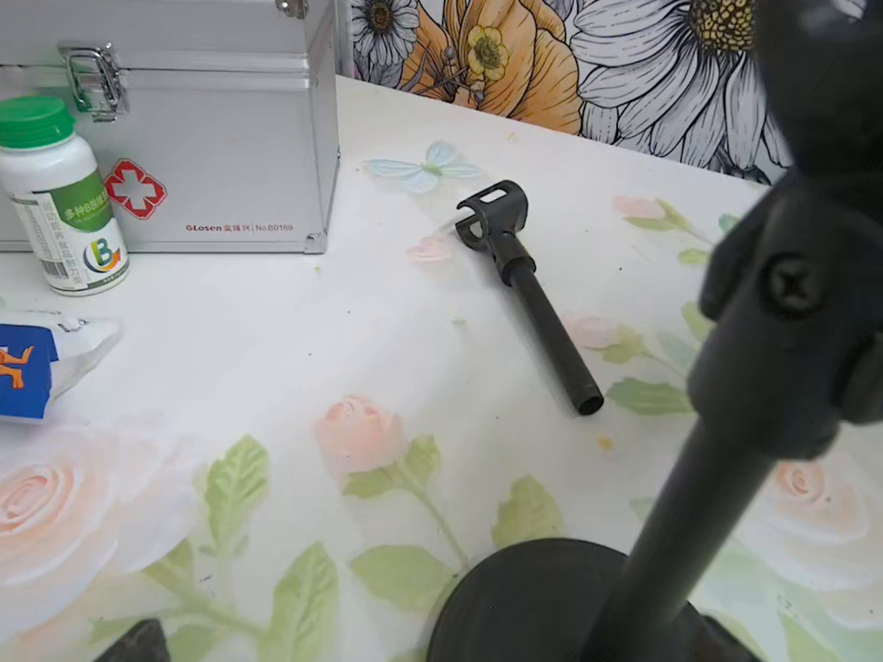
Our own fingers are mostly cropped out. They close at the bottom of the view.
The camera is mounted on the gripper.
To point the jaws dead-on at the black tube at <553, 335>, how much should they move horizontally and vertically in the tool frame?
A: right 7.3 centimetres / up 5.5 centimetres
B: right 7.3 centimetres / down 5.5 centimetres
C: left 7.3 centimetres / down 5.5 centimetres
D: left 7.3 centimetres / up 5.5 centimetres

B

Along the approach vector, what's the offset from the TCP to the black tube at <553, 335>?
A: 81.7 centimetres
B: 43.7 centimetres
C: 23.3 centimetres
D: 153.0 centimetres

C

